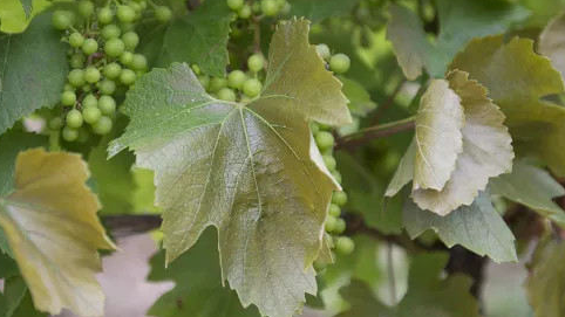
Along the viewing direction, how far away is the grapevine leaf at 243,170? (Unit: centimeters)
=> Estimated at 60.1 cm.
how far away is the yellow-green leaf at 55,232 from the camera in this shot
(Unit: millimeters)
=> Looks like 539 mm.
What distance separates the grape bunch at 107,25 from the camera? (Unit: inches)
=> Looks like 25.5 in.
